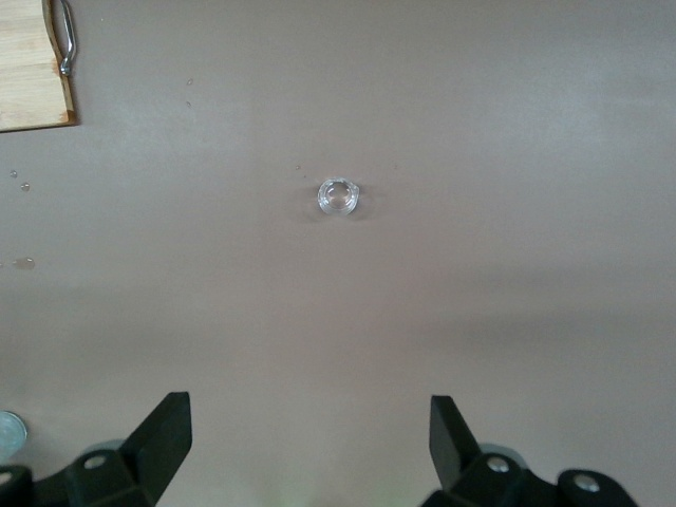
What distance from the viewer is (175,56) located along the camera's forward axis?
0.53 m

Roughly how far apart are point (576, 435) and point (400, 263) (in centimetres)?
38.3

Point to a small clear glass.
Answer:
[338, 199]

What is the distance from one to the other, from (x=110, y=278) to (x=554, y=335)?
0.65 m

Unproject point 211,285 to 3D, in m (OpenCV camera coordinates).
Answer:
(-0.185, 0.044, 0.587)

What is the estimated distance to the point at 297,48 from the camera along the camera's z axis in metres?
0.53

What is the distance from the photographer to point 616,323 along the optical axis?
0.58 metres

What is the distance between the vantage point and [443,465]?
5.00 inches

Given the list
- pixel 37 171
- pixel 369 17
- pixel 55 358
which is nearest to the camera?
pixel 369 17

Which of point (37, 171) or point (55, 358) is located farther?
point (55, 358)

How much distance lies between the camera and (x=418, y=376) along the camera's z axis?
60.5 cm

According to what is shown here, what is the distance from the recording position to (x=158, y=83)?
0.54 meters

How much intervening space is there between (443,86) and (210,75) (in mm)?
305

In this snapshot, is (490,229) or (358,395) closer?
(490,229)

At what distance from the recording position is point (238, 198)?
0.56 metres

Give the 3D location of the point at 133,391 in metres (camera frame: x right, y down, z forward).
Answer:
(-0.316, 0.208, 0.620)

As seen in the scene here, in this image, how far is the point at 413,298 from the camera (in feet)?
1.91

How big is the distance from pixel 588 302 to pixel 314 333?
39.5 centimetres
